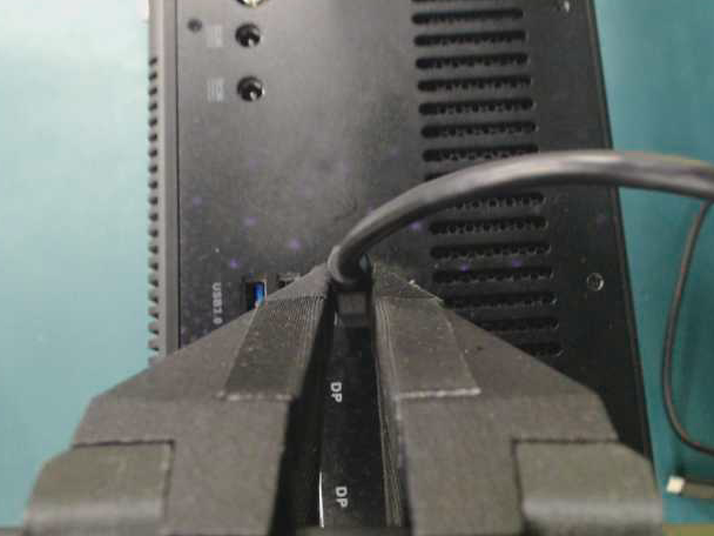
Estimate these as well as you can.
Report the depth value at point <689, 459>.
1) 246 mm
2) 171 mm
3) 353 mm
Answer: 3
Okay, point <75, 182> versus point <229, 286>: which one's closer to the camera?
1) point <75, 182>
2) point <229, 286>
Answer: 2
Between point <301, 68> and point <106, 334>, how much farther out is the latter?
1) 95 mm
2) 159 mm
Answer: 2
